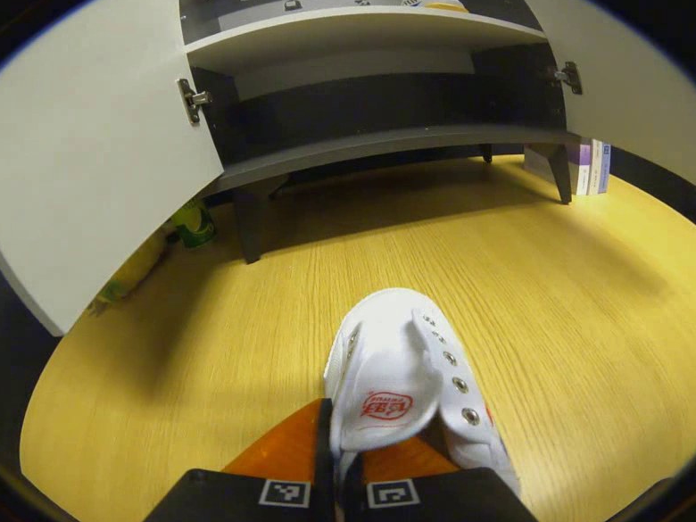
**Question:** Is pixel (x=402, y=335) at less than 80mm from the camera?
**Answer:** nope

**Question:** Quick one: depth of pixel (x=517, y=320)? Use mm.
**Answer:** 197mm

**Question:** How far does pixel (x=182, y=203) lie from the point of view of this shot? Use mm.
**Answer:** 189mm

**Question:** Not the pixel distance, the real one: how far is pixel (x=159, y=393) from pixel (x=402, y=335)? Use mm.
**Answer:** 216mm

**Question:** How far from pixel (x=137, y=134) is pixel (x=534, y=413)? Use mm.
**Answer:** 332mm

